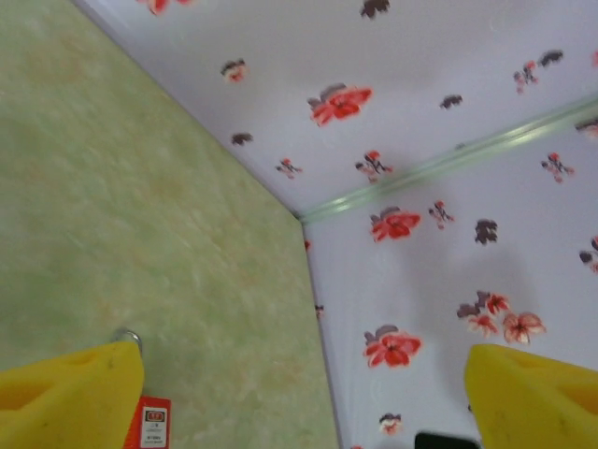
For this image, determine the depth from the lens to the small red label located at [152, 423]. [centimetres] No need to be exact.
31cm.
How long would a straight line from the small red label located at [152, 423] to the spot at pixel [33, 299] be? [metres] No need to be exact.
0.14m.
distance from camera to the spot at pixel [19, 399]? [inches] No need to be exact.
3in.
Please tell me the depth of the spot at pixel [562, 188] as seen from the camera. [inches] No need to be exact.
29in.
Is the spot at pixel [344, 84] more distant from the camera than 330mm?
Yes.
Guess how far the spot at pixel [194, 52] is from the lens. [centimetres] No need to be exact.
55cm.
